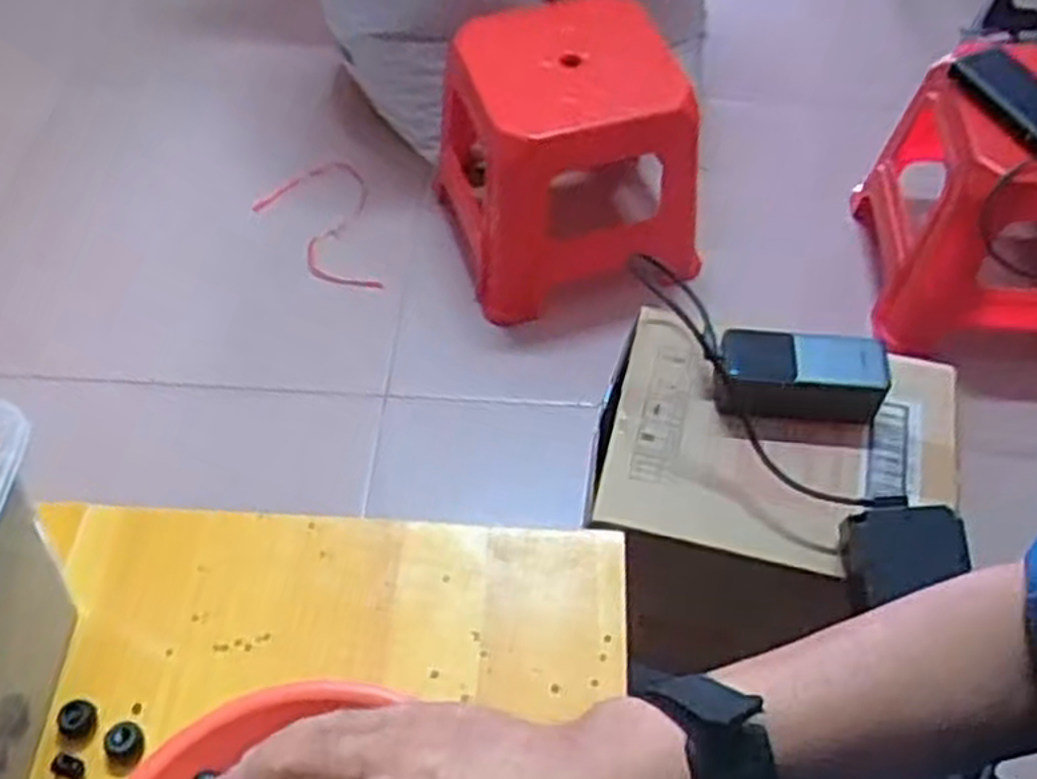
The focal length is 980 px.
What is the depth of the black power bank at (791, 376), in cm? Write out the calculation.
Edge pixels: (724, 367), (891, 378)
Real size ~ 13.5 cm
Size in pixels = sqrt((891 - 724)**2 + (378 - 367)**2) = 167 px
Depth = focal length * real size / size in pixels = 980 * 13.5 / 167 = 79.2 cm
